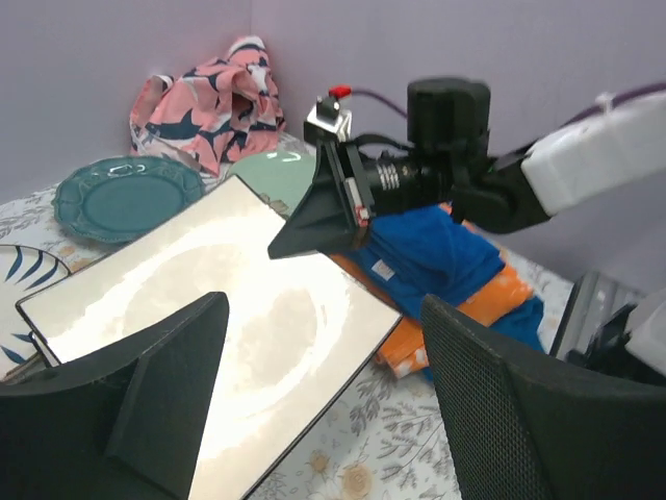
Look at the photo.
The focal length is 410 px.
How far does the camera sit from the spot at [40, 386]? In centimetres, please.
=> The camera is 6.6 centimetres from the spot at [40, 386].
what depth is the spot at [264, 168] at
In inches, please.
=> 27.1 inches from the camera.
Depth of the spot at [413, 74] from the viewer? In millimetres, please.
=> Maybe 649 millimetres.
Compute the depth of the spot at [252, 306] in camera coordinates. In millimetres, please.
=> I'd estimate 341 millimetres.
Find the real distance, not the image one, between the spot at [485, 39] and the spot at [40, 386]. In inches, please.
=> That's roughly 25.8 inches.
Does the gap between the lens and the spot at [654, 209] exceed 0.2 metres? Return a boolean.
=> True
